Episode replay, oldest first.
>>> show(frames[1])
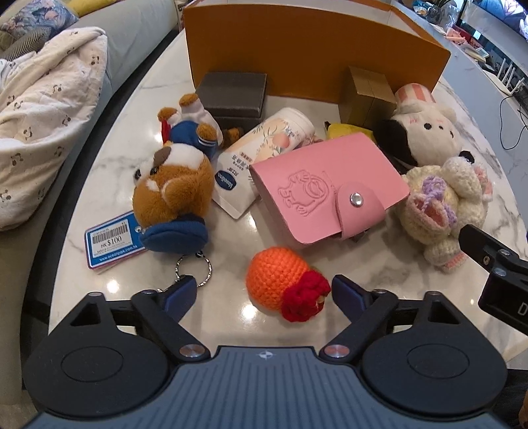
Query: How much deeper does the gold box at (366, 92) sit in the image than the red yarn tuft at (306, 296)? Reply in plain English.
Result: About 65 mm.
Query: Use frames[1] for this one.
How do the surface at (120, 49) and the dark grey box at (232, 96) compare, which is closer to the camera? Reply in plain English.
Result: The dark grey box at (232, 96), it seems.
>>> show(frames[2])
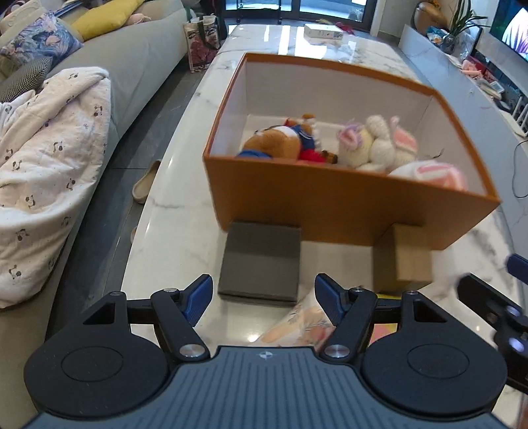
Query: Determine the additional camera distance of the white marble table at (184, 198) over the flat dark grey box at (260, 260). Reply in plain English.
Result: By about 72 mm.
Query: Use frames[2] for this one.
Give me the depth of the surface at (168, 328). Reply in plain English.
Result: 69 mm.
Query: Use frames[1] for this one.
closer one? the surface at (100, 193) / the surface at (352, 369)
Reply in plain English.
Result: Going with the surface at (352, 369).
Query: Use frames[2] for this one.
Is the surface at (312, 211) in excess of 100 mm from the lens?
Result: yes
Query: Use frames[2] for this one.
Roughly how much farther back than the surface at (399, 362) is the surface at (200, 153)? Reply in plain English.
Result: by 283 mm
